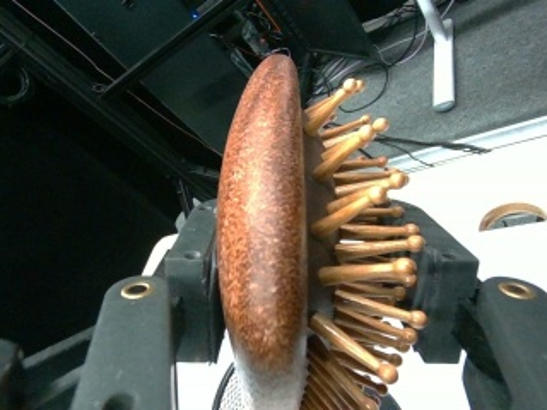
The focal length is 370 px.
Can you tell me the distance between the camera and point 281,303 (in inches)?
2.47

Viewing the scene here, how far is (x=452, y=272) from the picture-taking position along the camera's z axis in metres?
0.076

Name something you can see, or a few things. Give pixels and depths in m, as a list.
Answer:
- brush (274, 238): 0.064 m

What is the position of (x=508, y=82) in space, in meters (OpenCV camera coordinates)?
(0.725, -0.378, 1.144)

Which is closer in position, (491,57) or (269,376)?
(269,376)

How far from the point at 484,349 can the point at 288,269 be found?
0.136 ft

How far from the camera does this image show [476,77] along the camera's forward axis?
1241 mm

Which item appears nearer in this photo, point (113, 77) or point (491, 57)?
point (491, 57)

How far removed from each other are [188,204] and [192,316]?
1.559 m

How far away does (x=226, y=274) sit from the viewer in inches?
2.64

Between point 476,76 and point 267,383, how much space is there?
1.441 metres

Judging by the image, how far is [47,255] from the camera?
3.995 ft

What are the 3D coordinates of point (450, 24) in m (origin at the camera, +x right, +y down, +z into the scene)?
(0.684, -0.698, 1.433)

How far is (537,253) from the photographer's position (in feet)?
0.831

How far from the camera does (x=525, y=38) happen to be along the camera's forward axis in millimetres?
1203

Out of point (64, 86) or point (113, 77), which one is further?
point (113, 77)

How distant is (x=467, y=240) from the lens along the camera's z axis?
0.290m

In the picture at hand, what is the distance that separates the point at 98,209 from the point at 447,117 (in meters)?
1.288
